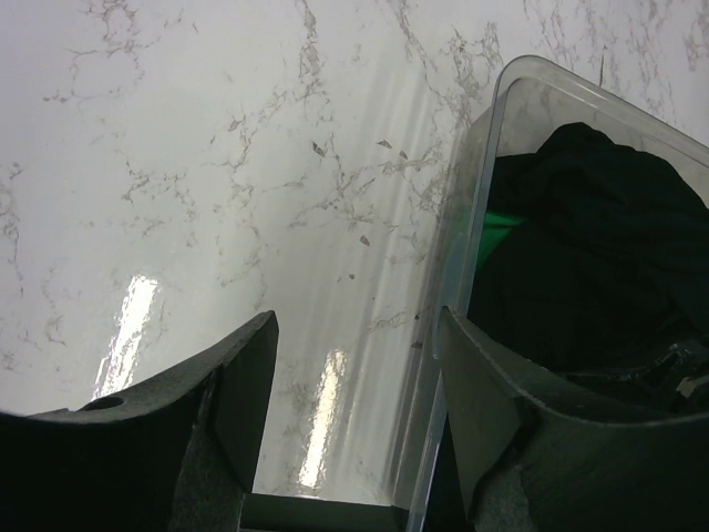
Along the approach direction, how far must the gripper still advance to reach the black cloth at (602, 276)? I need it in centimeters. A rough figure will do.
14 cm
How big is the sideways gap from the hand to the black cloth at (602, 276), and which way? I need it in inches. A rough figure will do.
Right by 8 in
